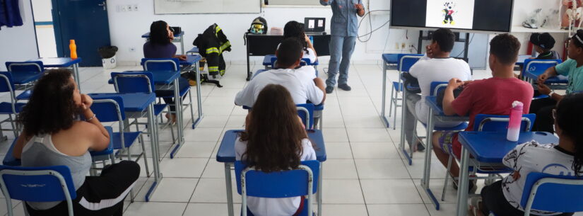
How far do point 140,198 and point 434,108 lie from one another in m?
2.03

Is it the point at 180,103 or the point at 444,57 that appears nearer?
the point at 444,57

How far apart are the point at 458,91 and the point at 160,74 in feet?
7.90

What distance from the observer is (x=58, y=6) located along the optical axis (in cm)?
754

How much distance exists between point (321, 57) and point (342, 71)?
6.43 feet

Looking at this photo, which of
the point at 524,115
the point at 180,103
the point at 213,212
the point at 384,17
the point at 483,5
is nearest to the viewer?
the point at 524,115

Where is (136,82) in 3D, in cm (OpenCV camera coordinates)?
(-123, -20, 354)

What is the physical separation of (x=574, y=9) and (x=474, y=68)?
1611 mm

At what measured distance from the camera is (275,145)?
1760mm

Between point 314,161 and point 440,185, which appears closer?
point 314,161

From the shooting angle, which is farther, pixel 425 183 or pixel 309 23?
pixel 309 23

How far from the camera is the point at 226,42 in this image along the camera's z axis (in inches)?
270

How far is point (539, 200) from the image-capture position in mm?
1703

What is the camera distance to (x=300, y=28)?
4398 millimetres

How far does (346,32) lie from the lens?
19.2 ft

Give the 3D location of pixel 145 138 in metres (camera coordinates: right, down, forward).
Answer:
(-1.38, 0.29, 4.24)

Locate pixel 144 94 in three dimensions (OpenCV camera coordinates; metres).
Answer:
(-1.03, -0.09, 3.12)

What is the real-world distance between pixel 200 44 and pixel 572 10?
18.3ft

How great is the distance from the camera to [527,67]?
4.03 m

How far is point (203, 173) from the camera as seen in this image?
344 centimetres

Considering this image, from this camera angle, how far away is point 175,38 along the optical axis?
6535mm

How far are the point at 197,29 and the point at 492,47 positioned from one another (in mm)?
6040

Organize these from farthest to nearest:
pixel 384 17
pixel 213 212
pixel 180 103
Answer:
pixel 384 17 > pixel 180 103 > pixel 213 212
